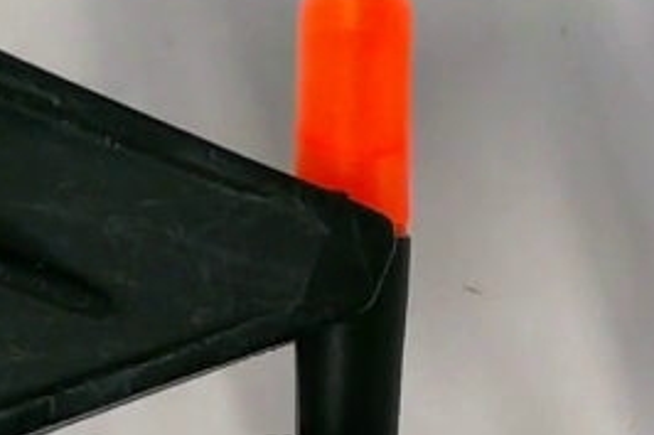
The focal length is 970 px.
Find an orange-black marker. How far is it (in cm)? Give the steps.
Pixel: (352, 38)
Edges: (298, 366), (401, 366)
Size in the image = 401 - 298 = 103 px
Real size ~ 1.4 cm
Distance = focal length * real size / size in the image = 970 * 1.4 / 103 = 13.2 cm
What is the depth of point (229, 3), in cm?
32.1
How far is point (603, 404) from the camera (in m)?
0.256
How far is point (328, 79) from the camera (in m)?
0.123
